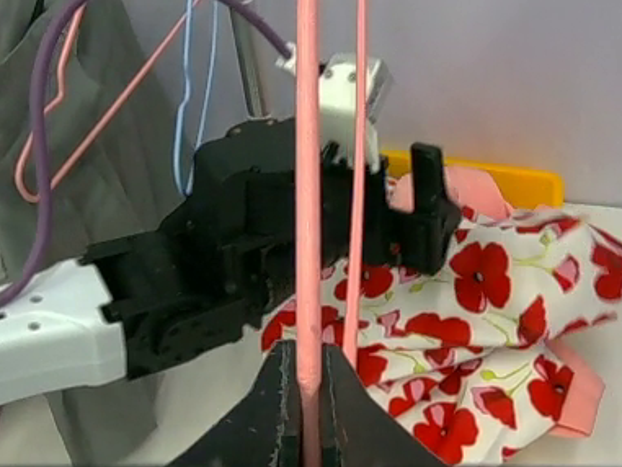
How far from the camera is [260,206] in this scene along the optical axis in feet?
1.180

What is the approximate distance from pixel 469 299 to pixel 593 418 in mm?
144

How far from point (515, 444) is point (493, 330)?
99mm

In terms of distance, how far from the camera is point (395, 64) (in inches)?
30.41

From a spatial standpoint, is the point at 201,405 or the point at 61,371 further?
the point at 201,405

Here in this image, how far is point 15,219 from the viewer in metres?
0.431

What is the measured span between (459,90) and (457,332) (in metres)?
0.357

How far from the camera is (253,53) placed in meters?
0.533

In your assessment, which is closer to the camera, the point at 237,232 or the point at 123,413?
the point at 237,232

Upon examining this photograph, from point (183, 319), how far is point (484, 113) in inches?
21.82

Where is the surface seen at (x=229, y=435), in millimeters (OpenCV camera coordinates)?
(-12, 29, 89)

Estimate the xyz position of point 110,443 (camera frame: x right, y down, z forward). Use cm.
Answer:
(-18.6, 19.5, 58.1)

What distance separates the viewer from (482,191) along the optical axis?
2.316ft

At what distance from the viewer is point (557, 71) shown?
0.740 meters

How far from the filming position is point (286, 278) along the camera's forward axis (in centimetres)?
40.0

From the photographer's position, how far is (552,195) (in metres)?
0.785

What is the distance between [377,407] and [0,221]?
392 millimetres

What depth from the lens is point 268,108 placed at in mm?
572

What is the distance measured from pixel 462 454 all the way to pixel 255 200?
311 mm

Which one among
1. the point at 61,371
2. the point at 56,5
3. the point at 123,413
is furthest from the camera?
the point at 123,413

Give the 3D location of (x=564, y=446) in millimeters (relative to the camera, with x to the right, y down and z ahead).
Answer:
(244, 206, 601)

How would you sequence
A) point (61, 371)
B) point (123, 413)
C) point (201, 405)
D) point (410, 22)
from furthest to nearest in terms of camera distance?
point (410, 22)
point (201, 405)
point (123, 413)
point (61, 371)

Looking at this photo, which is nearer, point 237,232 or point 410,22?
point 237,232
